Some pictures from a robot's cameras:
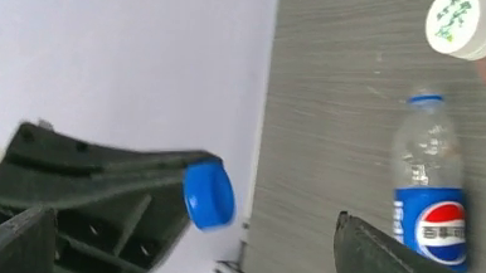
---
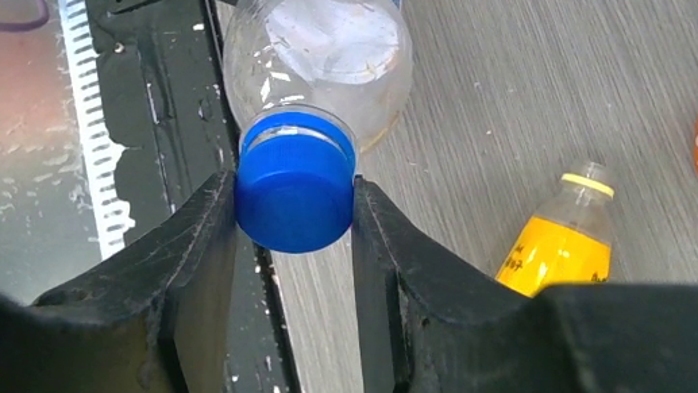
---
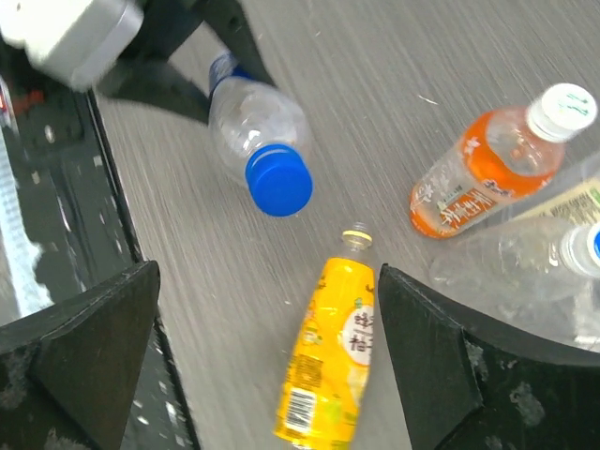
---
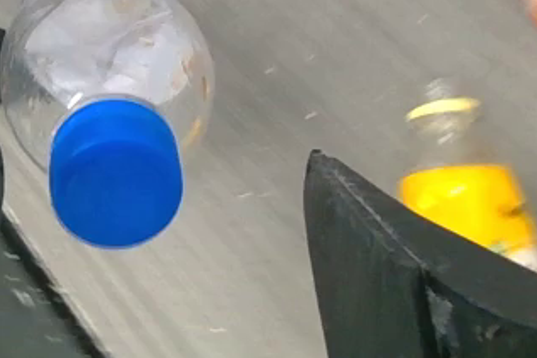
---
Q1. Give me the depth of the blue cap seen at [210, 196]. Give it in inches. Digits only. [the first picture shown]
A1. 9

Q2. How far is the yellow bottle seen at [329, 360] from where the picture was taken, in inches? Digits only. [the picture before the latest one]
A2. 14

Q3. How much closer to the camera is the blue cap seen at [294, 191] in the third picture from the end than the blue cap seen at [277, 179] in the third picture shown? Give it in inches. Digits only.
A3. 2

